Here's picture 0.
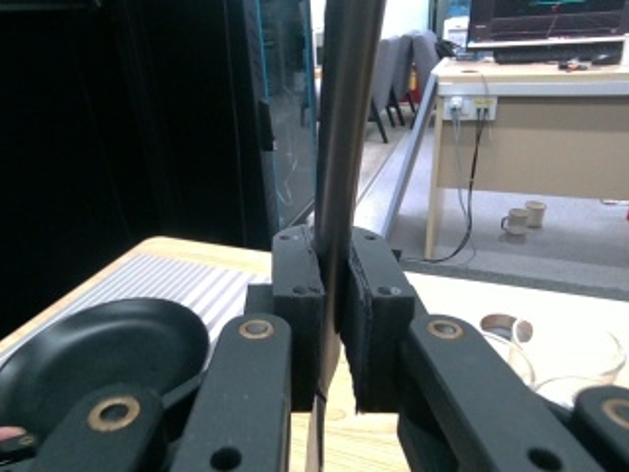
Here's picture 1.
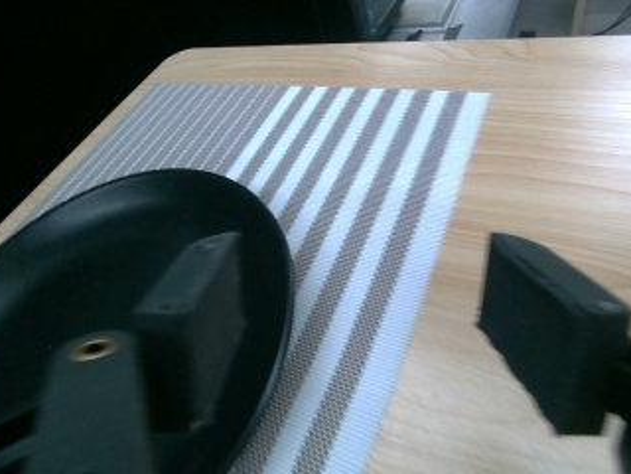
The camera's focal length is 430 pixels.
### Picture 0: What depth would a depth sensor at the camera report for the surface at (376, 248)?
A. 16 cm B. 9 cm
B. 9 cm

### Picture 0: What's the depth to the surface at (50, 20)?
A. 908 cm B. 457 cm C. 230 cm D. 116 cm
D. 116 cm

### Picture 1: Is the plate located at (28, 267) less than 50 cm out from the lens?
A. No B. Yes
B. Yes

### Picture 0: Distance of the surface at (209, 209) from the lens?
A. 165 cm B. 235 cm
A. 165 cm

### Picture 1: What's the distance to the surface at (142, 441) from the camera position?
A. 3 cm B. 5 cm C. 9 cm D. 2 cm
B. 5 cm

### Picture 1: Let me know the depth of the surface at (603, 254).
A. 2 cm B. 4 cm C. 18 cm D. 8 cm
C. 18 cm

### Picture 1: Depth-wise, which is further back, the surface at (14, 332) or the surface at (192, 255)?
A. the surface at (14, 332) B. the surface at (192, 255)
A. the surface at (14, 332)

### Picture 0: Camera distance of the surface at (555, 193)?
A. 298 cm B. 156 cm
B. 156 cm

